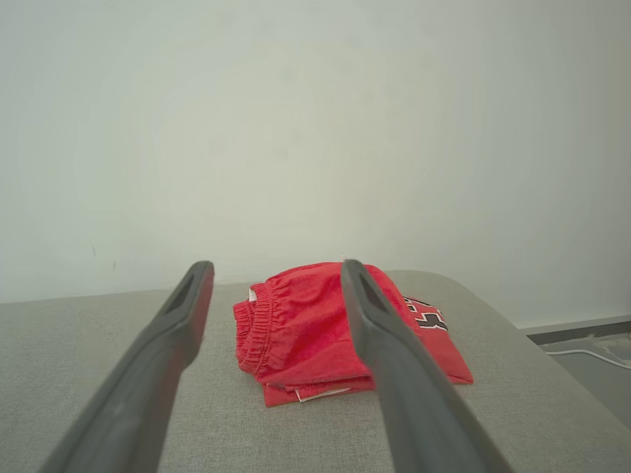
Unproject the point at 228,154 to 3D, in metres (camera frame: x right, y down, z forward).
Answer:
(-0.163, -0.153, 0.598)

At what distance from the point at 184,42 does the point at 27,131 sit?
12.88 inches

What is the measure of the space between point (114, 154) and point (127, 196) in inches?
3.08

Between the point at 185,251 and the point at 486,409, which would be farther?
the point at 185,251

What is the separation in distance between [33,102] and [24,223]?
0.741 feet

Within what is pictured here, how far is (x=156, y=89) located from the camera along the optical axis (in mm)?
558

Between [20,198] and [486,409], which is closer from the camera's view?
[486,409]

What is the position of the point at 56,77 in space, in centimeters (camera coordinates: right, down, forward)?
(-44.9, -27.9, 53.0)

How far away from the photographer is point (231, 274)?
647mm

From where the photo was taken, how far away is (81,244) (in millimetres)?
597

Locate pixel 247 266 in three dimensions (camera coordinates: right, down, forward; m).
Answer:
(-0.141, 0.061, 0.648)

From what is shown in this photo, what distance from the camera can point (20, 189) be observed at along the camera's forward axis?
1.826 ft

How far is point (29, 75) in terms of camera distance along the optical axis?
1.713 feet

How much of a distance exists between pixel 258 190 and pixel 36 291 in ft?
1.681

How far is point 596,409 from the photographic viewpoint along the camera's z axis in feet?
0.968

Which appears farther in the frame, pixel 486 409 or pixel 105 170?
pixel 105 170

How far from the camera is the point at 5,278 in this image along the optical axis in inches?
23.17

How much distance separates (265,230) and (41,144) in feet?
1.440

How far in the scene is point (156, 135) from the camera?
0.575 m

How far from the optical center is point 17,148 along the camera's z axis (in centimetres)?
54.2

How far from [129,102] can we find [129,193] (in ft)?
0.529
